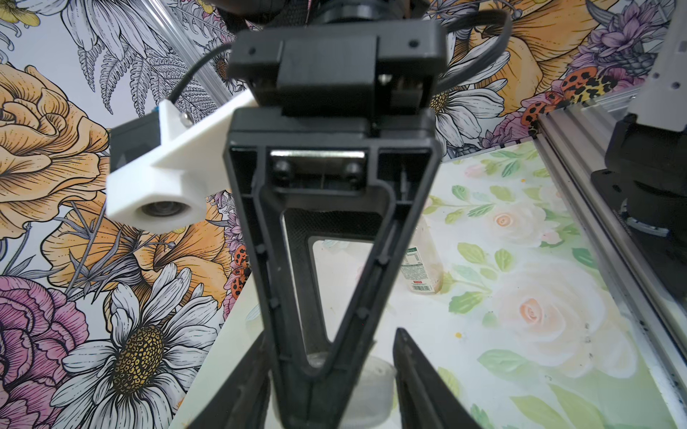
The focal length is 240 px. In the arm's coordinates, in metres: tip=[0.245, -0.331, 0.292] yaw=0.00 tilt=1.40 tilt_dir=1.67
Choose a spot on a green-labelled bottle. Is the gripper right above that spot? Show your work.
Green-labelled bottle: at (421, 264)
Going straight down, the gripper lands at: (336, 343)
Offset right in the image ≈ 0.025 m
Offset up in the image ≈ 0.180 m
Image right, in the arm's axes = (cos(yaw), sin(yaw)) = (cos(0.00), sin(0.00)) = (1.000, 0.000)
Image up, in the arm's axes = (-sin(yaw), cos(yaw)) = (0.000, 1.000)
Move = offset right · image right + offset up · image up = 0.025 · (1.000, 0.000) + 0.180 · (0.000, 1.000) = (0.025, 0.180) m
Target = tip + move = (0.245, -0.331) + (0.025, 0.180) = (0.270, -0.151) m
Distance to move = √(0.025² + 0.180²) = 0.182 m
Lined up (within 0.02 m)? 0.182 ≥ 0.02, so no
